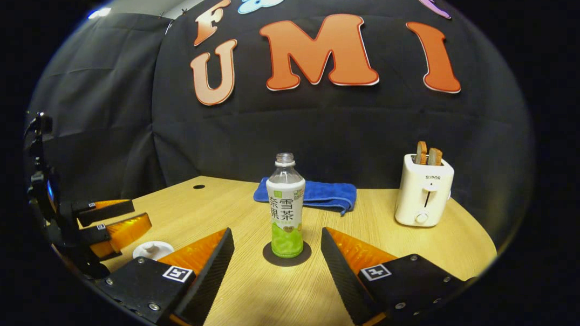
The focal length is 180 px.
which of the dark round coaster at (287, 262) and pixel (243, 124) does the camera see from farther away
I think pixel (243, 124).
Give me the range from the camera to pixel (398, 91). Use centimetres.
39.6 centimetres.
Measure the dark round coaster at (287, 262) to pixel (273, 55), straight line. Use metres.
About 0.650 metres, straight-line.
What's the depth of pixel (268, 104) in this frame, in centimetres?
The camera is 54.6 centimetres from pixel (268, 104).
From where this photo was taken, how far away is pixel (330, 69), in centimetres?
Pixel (330, 69) sits about 43.9 centimetres away.
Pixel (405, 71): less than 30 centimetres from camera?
No.
